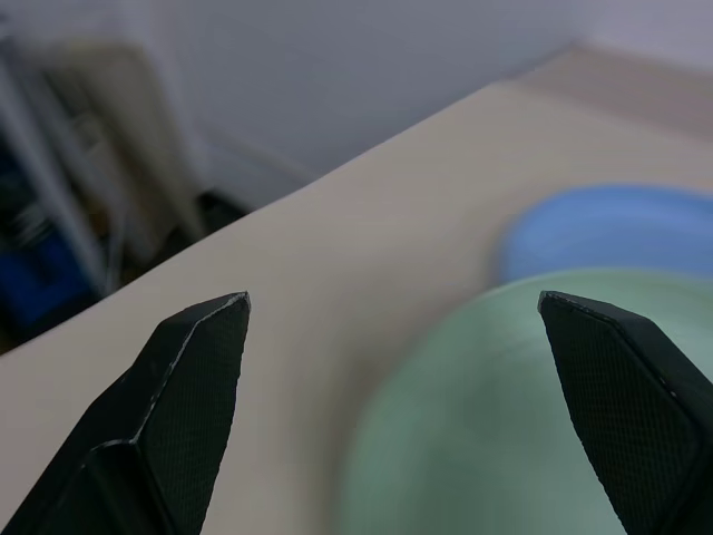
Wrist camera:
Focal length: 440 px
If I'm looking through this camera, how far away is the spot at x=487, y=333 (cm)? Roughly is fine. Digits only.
18
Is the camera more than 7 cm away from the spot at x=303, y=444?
yes
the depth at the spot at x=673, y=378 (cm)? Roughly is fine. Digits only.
6
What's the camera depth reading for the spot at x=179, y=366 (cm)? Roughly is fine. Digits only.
7
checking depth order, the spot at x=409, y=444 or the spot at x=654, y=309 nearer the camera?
spot at x=409, y=444
